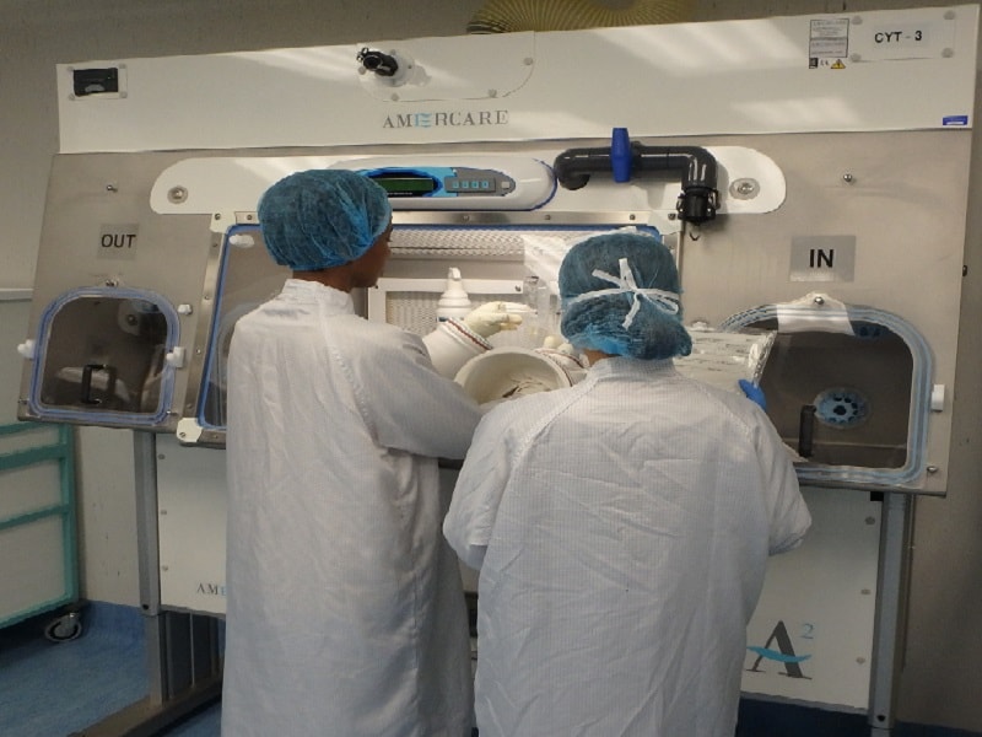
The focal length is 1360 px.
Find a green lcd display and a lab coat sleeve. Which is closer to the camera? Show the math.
Green lcd display: at (405, 184), depth ≈ 315.0 cm
Lab coat sleeve: at (480, 488), depth ≈ 249.3 cm
Comparison: 249.3 < 315.0
Answer: lab coat sleeve
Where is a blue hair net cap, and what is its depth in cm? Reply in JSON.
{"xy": [322, 218], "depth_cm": 267.9}
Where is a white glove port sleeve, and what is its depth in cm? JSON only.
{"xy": [453, 347], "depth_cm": 299.6}
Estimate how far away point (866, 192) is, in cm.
283.3
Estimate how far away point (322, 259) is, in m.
2.734
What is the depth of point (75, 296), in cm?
345.1
